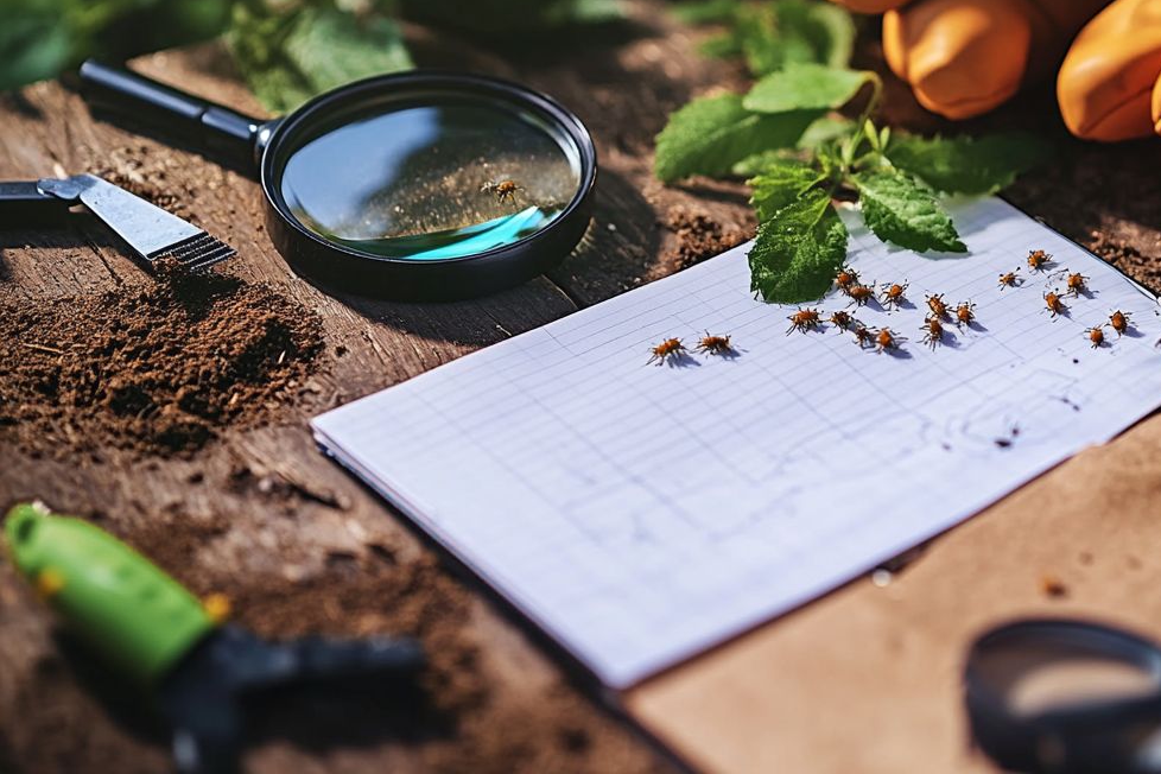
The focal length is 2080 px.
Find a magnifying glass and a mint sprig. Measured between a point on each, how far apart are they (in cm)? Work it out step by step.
Magnifying glass: at (395, 175), depth ≈ 51.6 cm
Mint sprig: at (822, 150), depth ≈ 54.4 cm
Difference across the image ≈ 10.8 cm
Depth difference = 54.4 - 51.6 = 2.8 cm
Straight-line distance = √(difference across the image² + depth difference²) = √(10.8² + 2.8²) = 11.2 cm
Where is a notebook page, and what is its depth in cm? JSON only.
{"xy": [746, 438], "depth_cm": 45.8}
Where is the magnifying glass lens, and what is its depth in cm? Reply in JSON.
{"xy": [432, 176], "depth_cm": 51.7}
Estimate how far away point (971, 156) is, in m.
0.54
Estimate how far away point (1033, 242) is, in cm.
52.4
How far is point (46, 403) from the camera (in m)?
0.47
